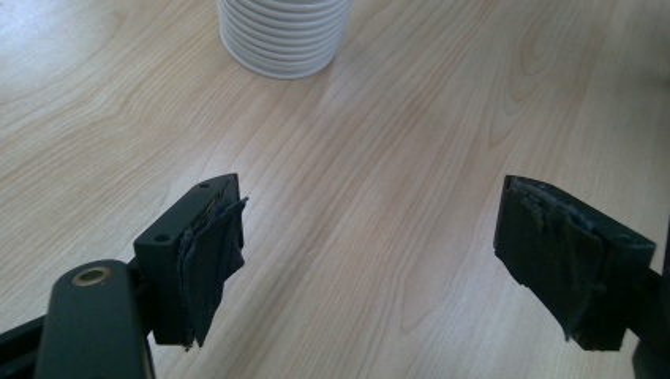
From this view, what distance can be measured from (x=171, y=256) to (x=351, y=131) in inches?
5.70

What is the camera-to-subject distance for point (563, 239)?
74 mm

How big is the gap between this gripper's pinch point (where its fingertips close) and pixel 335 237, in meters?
0.06

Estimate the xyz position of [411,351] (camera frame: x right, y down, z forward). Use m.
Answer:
(0.035, 0.075, 0.158)

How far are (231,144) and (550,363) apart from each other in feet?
0.64

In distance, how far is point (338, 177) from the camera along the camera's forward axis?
0.18 m

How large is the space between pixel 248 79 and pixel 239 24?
31mm

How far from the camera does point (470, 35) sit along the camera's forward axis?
0.25 meters

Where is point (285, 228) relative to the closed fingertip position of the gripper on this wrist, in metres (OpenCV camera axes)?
(-0.034, 0.011, 0.054)

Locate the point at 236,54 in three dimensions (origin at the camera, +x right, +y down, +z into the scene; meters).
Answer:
(-0.056, -0.077, 0.194)

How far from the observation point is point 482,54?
245 millimetres

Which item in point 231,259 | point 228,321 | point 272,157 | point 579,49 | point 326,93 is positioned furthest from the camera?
point 579,49

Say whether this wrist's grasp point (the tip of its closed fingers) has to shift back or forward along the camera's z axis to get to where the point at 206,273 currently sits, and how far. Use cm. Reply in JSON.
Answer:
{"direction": "back", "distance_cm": 3.6}

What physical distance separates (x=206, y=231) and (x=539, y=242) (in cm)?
7.8

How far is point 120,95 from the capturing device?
0.17 meters

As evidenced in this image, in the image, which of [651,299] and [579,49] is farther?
[579,49]

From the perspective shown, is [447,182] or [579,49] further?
[579,49]

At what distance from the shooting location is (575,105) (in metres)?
0.25

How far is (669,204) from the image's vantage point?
22.8cm

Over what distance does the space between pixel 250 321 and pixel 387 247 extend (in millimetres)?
74

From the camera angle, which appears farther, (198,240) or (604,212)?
(604,212)

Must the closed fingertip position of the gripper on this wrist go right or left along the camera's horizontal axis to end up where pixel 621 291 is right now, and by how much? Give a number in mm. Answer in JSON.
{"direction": "right", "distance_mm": 46}

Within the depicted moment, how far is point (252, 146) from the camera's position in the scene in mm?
180

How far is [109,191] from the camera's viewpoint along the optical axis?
15.6 cm

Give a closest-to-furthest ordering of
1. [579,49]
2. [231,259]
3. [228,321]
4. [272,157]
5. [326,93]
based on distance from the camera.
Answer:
[231,259] < [228,321] < [272,157] < [326,93] < [579,49]

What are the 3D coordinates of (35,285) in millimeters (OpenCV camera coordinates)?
(-120, 38, 137)

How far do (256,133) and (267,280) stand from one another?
0.08 metres
